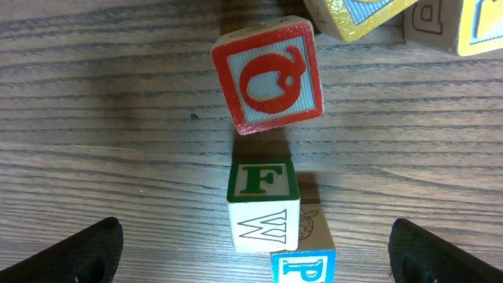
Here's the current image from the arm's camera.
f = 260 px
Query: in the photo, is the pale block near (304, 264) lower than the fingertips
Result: Yes.
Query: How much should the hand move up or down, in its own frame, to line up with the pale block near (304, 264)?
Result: Down 3.2 cm.
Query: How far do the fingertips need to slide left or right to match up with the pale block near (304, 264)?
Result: Right 2.5 cm.
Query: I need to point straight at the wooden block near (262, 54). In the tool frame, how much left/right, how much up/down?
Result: Right 0.4 cm, then up 6.2 cm.
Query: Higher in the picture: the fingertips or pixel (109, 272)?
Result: The fingertips.
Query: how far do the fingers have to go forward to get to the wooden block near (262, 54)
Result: Roughly 0.6 cm.
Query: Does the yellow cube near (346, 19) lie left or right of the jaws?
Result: Right.
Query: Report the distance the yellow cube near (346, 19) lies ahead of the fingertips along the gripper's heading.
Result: Roughly 0.5 cm.
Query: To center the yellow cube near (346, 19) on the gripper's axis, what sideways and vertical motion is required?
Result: Right 2.6 cm, then up 7.2 cm.
